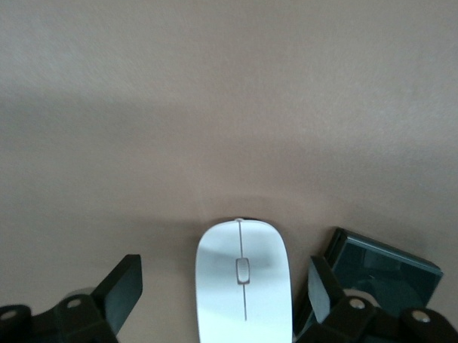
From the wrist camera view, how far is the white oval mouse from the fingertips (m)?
0.018m
